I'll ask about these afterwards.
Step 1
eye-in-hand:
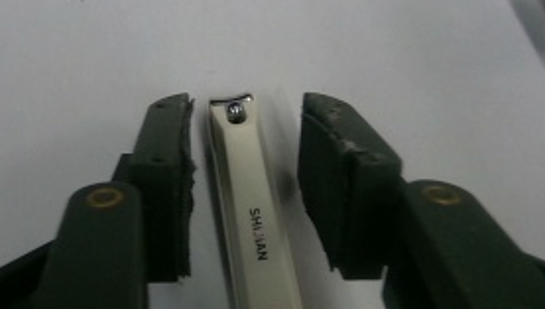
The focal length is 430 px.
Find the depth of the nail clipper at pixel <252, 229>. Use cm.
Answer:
From the lens, the nail clipper at pixel <252, 229> is about 9.6 centimetres away.
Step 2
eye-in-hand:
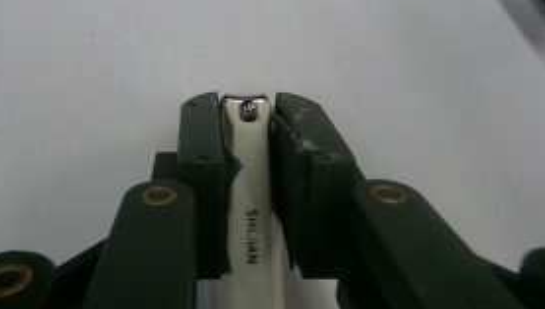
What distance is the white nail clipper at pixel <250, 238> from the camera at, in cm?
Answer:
Measured from the camera, the white nail clipper at pixel <250, 238> is 9.3 centimetres away.
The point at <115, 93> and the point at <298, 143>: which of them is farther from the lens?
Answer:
Looking at the point at <115, 93> and the point at <298, 143>, the one further back is the point at <115, 93>.
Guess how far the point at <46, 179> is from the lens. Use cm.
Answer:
By my estimate, the point at <46, 179> is 11.2 centimetres from the camera.
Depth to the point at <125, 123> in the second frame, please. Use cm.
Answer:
From where the picture was taken, the point at <125, 123> in the second frame is about 11.8 centimetres away.
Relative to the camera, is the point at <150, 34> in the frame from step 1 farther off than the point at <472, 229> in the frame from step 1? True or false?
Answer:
True.
